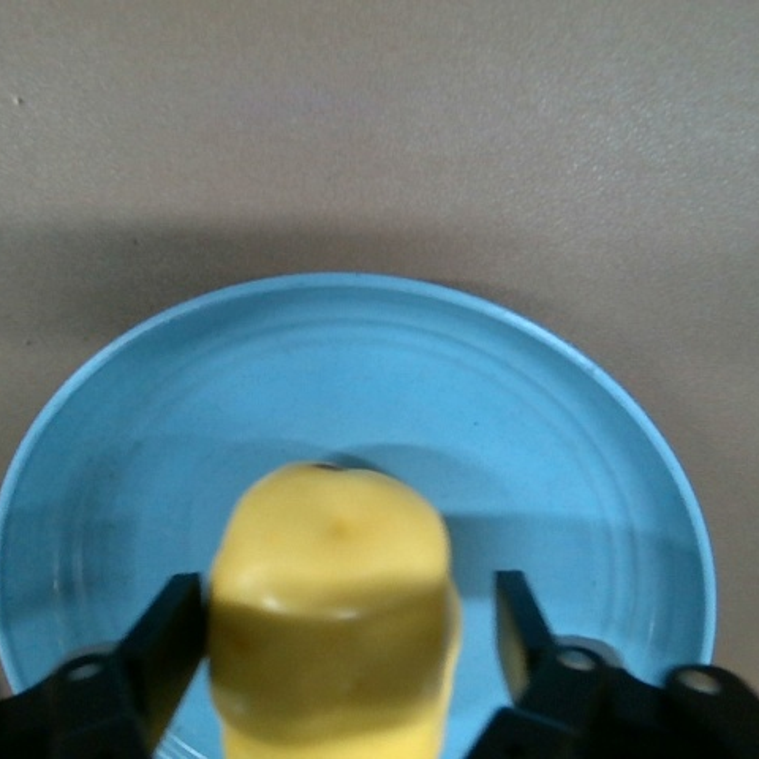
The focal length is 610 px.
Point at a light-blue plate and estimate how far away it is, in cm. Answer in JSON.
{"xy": [546, 459], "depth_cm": 16.3}
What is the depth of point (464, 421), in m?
0.164
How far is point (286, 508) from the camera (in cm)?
15.1
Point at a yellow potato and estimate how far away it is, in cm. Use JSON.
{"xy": [332, 601], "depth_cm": 13.7}
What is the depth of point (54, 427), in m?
0.158
